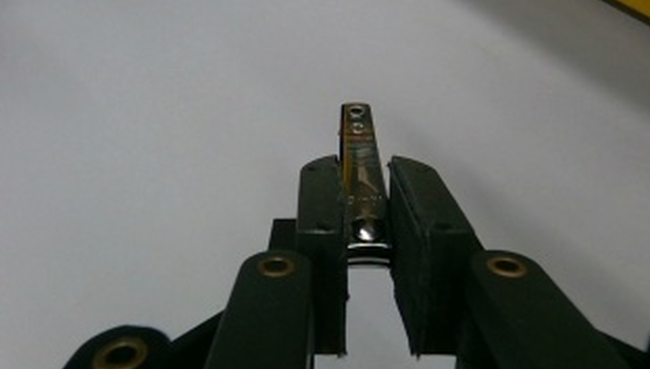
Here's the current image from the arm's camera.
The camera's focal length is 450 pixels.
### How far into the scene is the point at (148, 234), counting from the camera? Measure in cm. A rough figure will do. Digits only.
19

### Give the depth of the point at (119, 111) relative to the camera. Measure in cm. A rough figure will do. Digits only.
23

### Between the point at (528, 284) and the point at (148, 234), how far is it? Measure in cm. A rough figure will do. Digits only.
16

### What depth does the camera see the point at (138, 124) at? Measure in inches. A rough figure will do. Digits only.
9

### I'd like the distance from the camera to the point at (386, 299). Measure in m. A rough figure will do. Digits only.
0.17

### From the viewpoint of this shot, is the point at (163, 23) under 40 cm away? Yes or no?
yes

